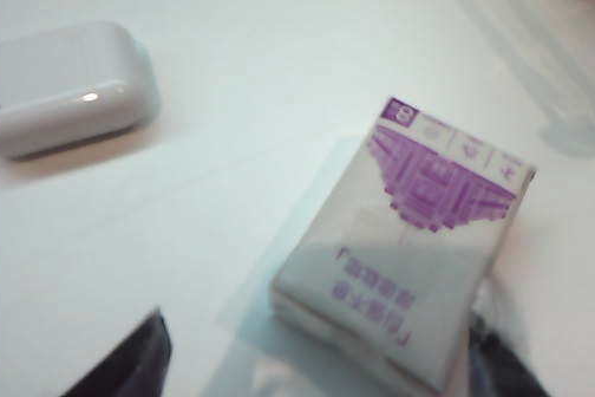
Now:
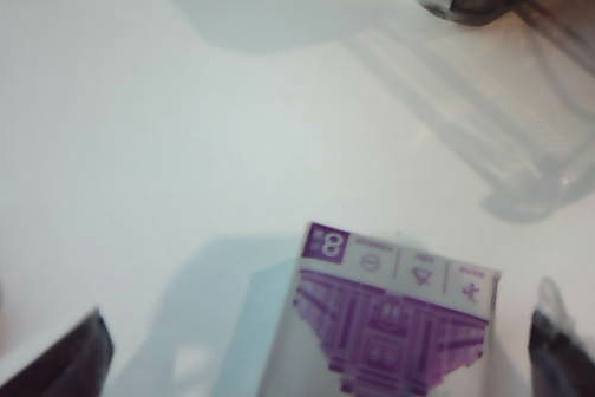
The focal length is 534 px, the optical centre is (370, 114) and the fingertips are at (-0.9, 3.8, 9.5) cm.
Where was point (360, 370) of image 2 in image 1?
[406, 198]
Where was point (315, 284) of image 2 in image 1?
[386, 136]
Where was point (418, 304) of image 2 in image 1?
[462, 169]
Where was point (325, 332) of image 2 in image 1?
[386, 167]
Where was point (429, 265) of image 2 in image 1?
[477, 146]
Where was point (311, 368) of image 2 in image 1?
[370, 187]
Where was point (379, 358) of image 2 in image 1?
[423, 194]
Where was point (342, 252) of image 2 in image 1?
[411, 121]
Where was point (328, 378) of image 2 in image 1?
[382, 196]
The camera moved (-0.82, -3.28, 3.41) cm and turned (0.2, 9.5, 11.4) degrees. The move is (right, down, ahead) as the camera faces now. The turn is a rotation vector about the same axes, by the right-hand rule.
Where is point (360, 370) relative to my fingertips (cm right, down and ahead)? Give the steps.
Same point in image 1: (406, 198)
Lens distortion: small
Without the rotation = (406, 198) rotated by (-0.2, -9.5, -11.4) degrees = (334, 200)
Disparity in y = 200 - 370 = -170 px
Pixels from centre = 200 - 114 = 86 px
Depth = (focal length * move down - pixels from centre * move ahead) / disparity = (534 * (-3.28) - 86 * 3.41) / (-170) = (-1751.52 - 293.26) / (-170) = -2044.78 / (-170) = 12.0 cm
Right of the camera = (x - centre x) * depth / focal length = (360 - 370) * 12.0 / 534 = -0.2 cm
Down from the camera = (y - centre y) * depth / focal length = (370 - 114) * 12.0 / 534 = 5.8 cm
From the fingertips = (right, down, depth) - fingertips = (-0.2, 5.8, 12.0) - (-0.9, 3.8, 9.5) = (0.7, 2.0, 2.5) cm
Between the fingers? no
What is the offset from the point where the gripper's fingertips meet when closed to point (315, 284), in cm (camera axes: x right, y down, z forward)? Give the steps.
Same point in image 1: (386, 136)
Lens distortion: small
Without the rotation = (386, 136) rotated by (-0.2, -9.5, -11.4) degrees = (302, 143)
Disparity in y = 143 - 284 = -141 px
Pixels from centre = 143 - 114 = 29 px
Depth = (focal length * move down - pixels from centre * move ahead) / disparity = (534 * (-3.28) - 29 * 3.41) / (-141) = (-1751.52 - 98.89) / (-141) = -1850.41 / (-141) = 13.1 cm
Right of the camera = (x - centre x) * depth / focal length = (315 - 370) * 13.1 / 534 = -1.3 cm
Down from the camera = (y - centre y) * depth / focal length = (284 - 114) * 13.1 / 534 = 4.2 cm
From the fingertips = (right, down, depth) - fingertips = (-1.3, 4.2, 13.1) - (-0.9, 3.8, 9.5) = (-0.4, 0.4, 3.6) cm
Between the fingers? no
